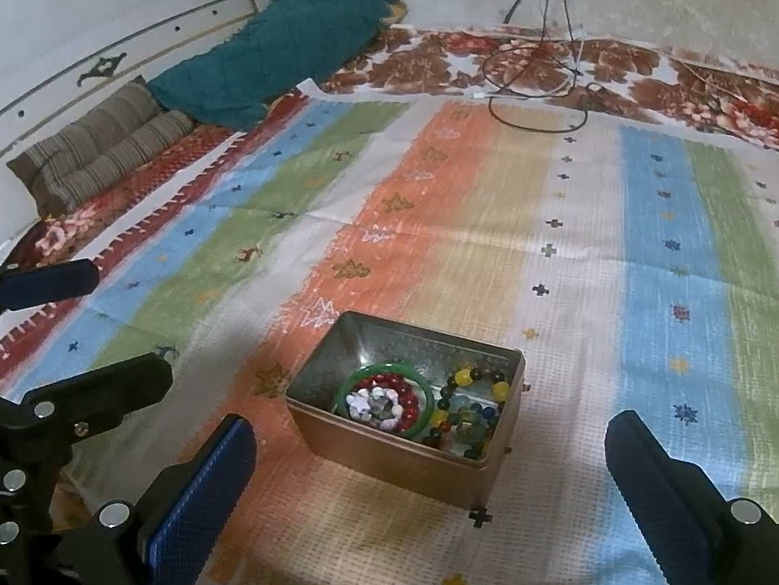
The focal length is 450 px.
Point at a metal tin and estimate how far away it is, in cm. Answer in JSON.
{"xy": [359, 339], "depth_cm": 35.1}
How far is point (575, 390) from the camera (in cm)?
34.2
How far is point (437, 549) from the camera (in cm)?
25.5
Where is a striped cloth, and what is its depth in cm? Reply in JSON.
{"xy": [726, 290], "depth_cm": 40.8}
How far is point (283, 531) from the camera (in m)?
0.26
